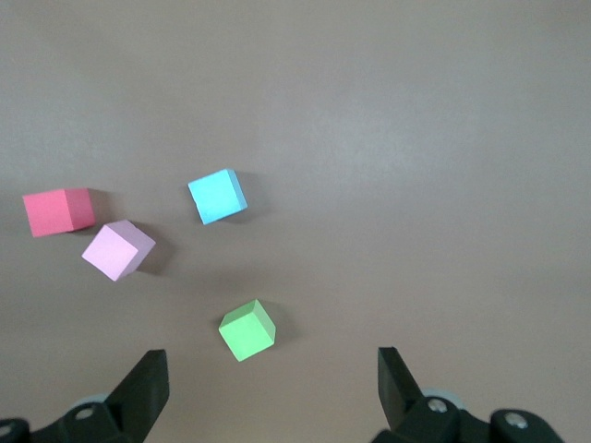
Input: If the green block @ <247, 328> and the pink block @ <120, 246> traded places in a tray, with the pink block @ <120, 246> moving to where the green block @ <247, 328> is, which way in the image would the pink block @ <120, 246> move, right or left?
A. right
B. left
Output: A
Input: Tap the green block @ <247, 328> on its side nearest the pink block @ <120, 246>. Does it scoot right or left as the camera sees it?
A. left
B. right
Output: B
